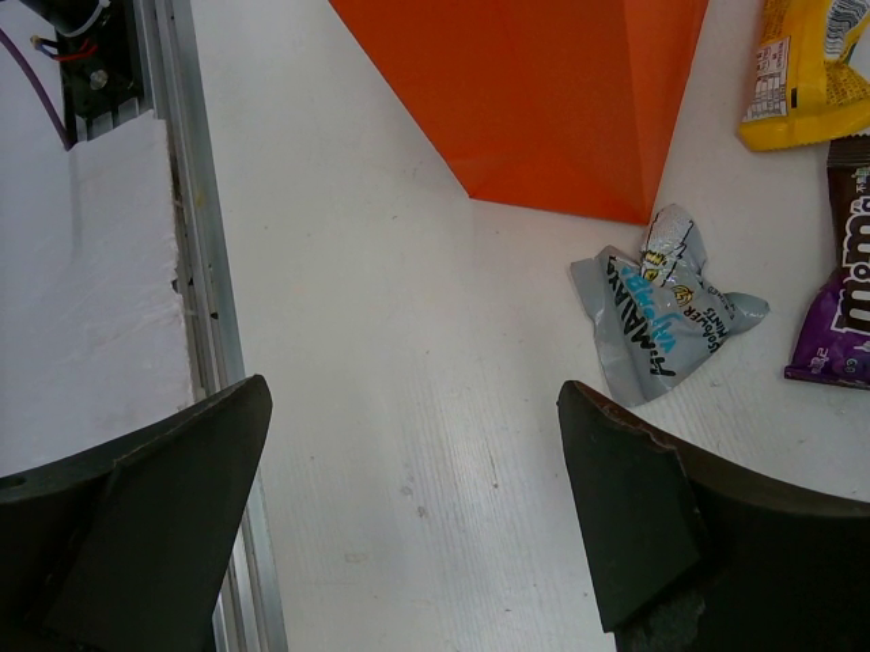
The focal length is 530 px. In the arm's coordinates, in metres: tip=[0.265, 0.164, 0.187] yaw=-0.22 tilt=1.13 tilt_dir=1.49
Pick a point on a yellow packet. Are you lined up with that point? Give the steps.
Yellow packet: at (810, 98)
Where the gripper would land if lowered vertically: (508, 424)
Offset right in the image ≈ 0.163 m
Offset up in the image ≈ 0.157 m
Image right, in the arm's axes = (cos(yaw), sin(yaw)) = (cos(-0.22), sin(-0.22)) = (0.976, -0.218)
Image up, in the arm's axes = (-sin(yaw), cos(yaw)) = (0.218, 0.976)
Move = offset right × image right + offset up × image up = 0.163 × (0.976, -0.218) + 0.157 × (0.218, 0.976) = (0.193, 0.118) m
Target = tip + move = (0.265, 0.164) + (0.193, 0.118) = (0.458, 0.282) m
Distance to move = √(0.193² + 0.118²) = 0.226 m
Lined up (within 0.02 m)? 0.226 ≥ 0.02, so no
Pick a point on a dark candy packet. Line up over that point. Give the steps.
Dark candy packet: at (832, 352)
Where the gripper would land if lowered vertically: (508, 424)
Offset right in the image ≈ 0.162 m
Offset up in the image ≈ 0.032 m
Image right, in the arm's axes = (cos(yaw), sin(yaw)) = (cos(-0.22), sin(-0.22)) = (0.976, -0.218)
Image up, in the arm's axes = (-sin(yaw), cos(yaw)) = (0.218, 0.976)
Move = offset right × image right + offset up × image up = 0.162 × (0.976, -0.218) + 0.032 × (0.218, 0.976) = (0.165, -0.004) m
Target = tip + move = (0.265, 0.164) + (0.165, -0.004) = (0.430, 0.160) m
Distance to move = √(0.165² + (-0.004)²) = 0.165 m
Already lined up (within 0.02 m)? 0.165 ≥ 0.02, so no
